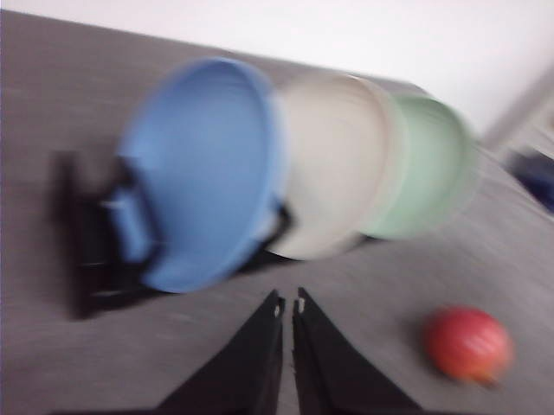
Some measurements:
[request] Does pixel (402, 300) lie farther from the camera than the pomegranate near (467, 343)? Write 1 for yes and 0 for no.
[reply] 1
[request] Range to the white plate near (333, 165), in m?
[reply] roughly 0.435 m
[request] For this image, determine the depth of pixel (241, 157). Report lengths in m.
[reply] roughly 0.318 m
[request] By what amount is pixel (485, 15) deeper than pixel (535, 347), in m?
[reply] roughly 0.461 m
